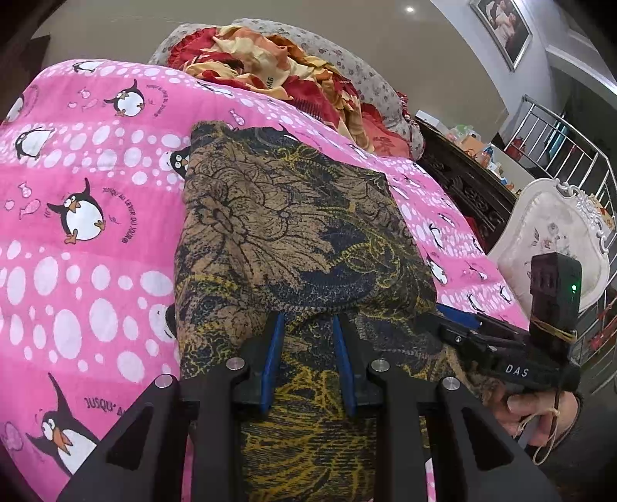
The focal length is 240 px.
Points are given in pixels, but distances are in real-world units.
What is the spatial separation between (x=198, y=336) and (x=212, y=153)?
0.420ft

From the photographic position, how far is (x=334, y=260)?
5.91 inches

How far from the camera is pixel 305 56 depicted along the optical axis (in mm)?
625

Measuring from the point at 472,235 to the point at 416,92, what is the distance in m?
1.238

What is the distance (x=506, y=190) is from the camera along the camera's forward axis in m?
0.814

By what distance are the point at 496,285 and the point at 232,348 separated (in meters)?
0.543

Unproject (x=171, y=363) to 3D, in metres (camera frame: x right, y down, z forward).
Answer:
(-0.065, 0.050, 0.091)

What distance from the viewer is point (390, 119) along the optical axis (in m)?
0.937

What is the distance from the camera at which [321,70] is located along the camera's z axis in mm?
656

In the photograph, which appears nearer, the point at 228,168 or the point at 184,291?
the point at 184,291

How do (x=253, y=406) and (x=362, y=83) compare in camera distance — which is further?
(x=362, y=83)

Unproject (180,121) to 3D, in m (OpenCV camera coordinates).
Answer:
(-0.121, -0.130, 0.172)

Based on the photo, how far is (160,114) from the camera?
0.523ft

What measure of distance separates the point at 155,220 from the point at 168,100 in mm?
139

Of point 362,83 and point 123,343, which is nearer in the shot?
point 123,343

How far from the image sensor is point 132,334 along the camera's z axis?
8.6 cm

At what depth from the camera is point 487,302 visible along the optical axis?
35.4 cm
